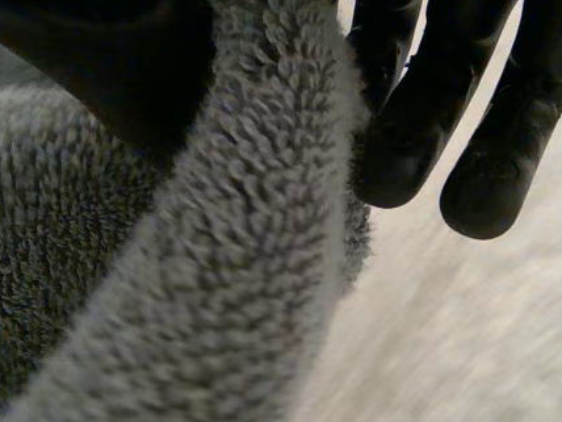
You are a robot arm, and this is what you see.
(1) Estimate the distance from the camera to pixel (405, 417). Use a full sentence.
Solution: The z-distance from the camera to pixel (405, 417) is 479 mm.
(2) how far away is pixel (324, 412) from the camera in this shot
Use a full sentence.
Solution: The distance from the camera to pixel (324, 412) is 511 mm.
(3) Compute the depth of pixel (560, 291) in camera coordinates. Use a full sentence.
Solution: The depth of pixel (560, 291) is 479 mm.
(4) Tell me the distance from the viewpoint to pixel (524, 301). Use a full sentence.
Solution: The camera's distance to pixel (524, 301) comes out to 487 mm.
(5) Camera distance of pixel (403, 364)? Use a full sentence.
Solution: The photo places pixel (403, 364) at a depth of 503 mm.
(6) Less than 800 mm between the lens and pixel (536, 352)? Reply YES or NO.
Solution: YES
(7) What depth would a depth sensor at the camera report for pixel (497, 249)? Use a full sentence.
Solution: The photo places pixel (497, 249) at a depth of 522 mm.
